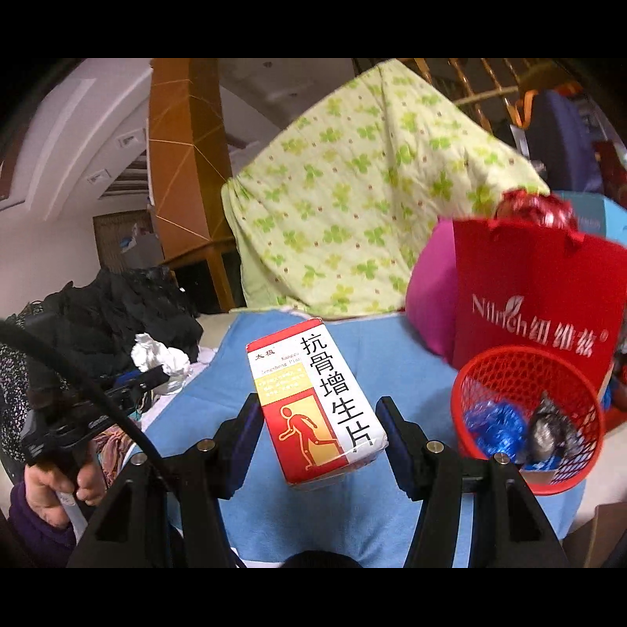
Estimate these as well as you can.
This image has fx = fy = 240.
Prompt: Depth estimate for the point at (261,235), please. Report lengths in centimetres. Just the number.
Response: 109.9

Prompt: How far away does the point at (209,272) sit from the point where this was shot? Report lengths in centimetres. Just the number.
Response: 110.6

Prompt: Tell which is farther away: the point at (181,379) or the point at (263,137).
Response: point at (263,137)

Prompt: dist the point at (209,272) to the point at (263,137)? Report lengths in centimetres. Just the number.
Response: 343.4

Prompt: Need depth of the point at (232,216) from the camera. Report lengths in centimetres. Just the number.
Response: 111.8

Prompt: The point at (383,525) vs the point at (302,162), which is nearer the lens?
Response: point at (383,525)

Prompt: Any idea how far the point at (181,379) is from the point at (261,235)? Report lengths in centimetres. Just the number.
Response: 104.0

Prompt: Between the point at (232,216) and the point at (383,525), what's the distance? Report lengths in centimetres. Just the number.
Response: 135.8

